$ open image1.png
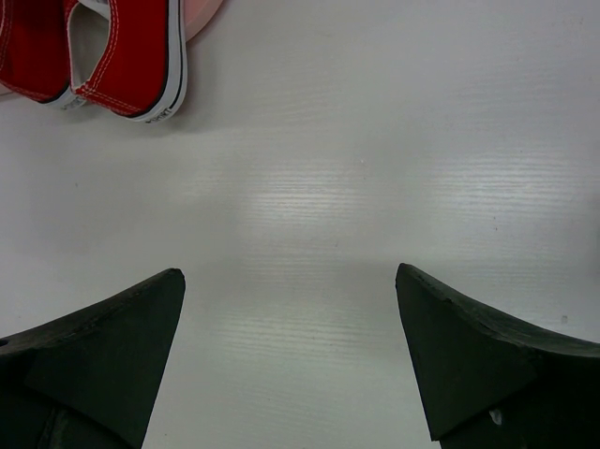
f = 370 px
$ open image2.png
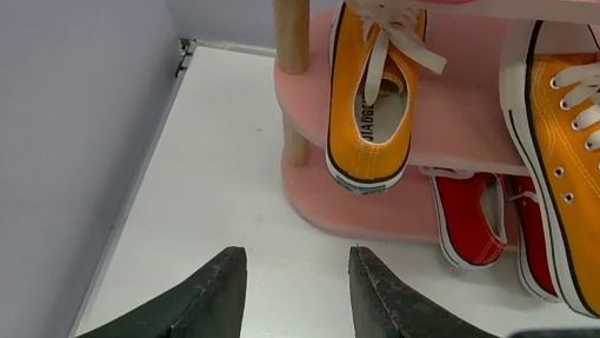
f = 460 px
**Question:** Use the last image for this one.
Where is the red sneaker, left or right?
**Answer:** Right.

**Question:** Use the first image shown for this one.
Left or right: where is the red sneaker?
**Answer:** Left.

